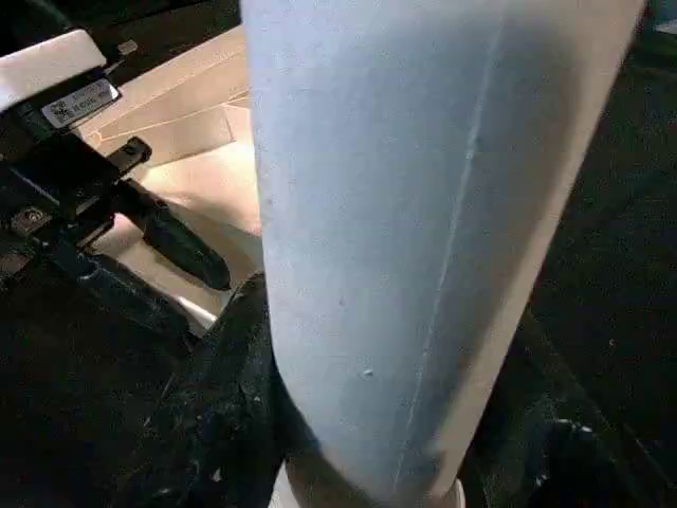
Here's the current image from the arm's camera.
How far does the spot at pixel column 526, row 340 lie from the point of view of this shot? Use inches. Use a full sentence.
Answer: The estimated depth of the spot at pixel column 526, row 340 from the camera is 2.8 in.
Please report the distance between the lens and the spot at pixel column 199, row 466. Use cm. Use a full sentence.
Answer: The z-distance from the camera to the spot at pixel column 199, row 466 is 5.3 cm.
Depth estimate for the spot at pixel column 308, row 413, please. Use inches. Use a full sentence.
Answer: The camera is separated from the spot at pixel column 308, row 413 by 2.8 in.
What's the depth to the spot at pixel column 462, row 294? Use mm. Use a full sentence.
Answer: The z-distance from the camera to the spot at pixel column 462, row 294 is 55 mm.
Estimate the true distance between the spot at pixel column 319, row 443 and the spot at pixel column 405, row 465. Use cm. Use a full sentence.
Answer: The 3D distance between the spot at pixel column 319, row 443 and the spot at pixel column 405, row 465 comes to 1.5 cm.
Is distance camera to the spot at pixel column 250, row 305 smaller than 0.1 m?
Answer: yes
